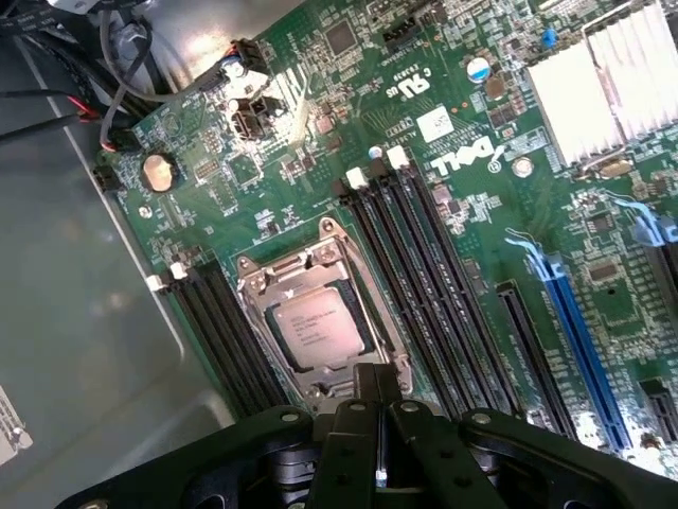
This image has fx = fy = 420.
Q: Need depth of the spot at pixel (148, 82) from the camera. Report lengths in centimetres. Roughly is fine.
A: It's about 24 cm away.
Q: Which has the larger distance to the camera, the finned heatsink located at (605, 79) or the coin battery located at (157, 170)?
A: That's the coin battery.
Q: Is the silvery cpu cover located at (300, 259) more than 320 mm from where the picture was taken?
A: no
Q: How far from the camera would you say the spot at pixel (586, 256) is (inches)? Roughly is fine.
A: 7 in, roughly.
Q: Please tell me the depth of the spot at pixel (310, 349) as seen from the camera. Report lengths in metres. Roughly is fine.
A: The spot at pixel (310, 349) sits about 0.23 m away.
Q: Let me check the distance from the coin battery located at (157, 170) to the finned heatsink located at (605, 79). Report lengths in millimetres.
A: The distance is about 214 mm.
